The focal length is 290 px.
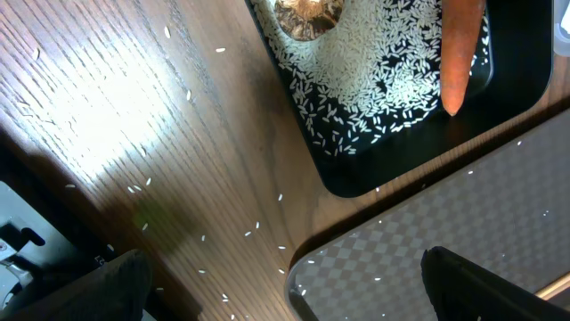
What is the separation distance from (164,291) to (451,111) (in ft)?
0.947

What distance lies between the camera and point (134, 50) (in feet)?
0.591

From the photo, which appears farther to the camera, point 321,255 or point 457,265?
point 321,255

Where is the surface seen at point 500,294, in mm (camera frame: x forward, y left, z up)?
(64, -48, -30)

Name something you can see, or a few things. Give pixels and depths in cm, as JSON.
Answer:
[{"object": "black tray", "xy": [356, 183], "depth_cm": 21.6}]

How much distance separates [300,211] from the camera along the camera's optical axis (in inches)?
10.00

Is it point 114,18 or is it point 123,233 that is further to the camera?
point 123,233

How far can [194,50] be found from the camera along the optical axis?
0.188 meters

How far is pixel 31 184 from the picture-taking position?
19.2 cm

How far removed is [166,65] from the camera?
0.187m

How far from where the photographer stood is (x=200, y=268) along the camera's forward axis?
25.5 cm

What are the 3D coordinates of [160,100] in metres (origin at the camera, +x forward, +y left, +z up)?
(0.195, 0.086, 0.041)

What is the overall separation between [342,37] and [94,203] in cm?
21.7

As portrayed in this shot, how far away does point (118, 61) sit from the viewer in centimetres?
18.1

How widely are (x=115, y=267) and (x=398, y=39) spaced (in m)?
0.218

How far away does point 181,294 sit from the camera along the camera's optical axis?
0.262 metres

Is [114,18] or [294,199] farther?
[294,199]

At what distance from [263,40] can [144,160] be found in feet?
0.390
